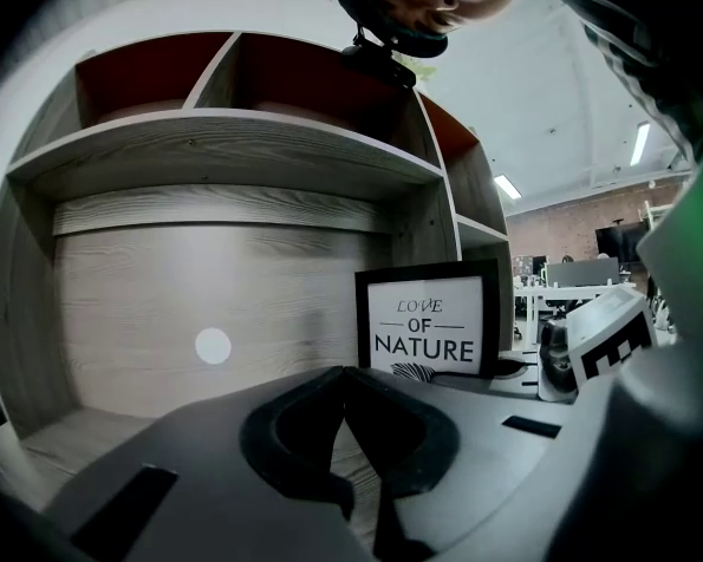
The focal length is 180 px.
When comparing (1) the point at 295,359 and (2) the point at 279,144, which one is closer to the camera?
(2) the point at 279,144

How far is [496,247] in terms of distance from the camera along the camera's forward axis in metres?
0.364

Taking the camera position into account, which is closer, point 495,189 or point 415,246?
point 415,246

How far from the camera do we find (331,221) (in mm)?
272

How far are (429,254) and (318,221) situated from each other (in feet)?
0.574

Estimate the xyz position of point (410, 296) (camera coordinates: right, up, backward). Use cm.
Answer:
(6.3, -1.7, -18.6)

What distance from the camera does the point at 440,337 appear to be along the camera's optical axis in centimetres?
16.9

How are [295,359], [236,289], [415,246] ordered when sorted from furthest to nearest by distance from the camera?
[415,246], [295,359], [236,289]

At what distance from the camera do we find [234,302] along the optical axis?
8.32 inches

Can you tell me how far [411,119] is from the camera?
24.6cm

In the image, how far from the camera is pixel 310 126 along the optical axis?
0.132 meters

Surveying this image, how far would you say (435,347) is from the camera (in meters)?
0.172

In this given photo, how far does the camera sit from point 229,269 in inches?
8.26

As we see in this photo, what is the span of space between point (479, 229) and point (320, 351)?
320 millimetres

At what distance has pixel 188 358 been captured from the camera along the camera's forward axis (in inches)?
6.96

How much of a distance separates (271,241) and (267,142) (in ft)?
0.426

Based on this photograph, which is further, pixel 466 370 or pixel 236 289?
pixel 236 289

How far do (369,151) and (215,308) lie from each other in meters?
0.273

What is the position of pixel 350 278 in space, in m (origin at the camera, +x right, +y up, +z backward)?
(-0.002, 0.005, -0.291)

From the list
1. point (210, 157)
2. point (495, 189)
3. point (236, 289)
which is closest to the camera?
point (210, 157)

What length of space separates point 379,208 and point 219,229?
0.262 metres

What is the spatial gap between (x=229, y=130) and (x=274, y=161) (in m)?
0.065

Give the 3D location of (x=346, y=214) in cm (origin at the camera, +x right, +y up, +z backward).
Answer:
(-0.7, 11.0, -28.1)
